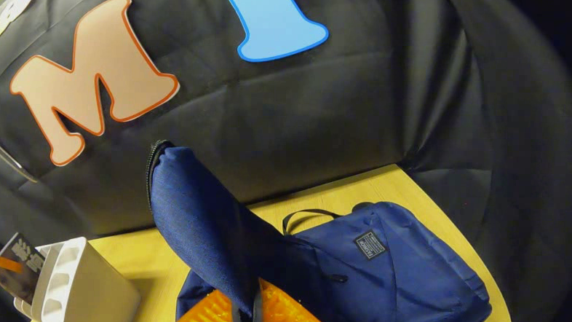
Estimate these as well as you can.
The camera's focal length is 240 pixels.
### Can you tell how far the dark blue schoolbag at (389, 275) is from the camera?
~257 mm.

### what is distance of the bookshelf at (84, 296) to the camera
~213 mm.

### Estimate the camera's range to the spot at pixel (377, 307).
~217 mm.

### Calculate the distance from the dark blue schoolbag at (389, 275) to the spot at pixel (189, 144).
~454 mm.

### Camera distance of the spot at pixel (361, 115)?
~487 mm.

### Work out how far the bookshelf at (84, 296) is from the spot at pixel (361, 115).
~680 mm.

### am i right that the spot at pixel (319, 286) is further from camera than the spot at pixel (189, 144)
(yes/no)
No.

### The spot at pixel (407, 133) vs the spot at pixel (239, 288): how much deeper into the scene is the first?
~427 mm.

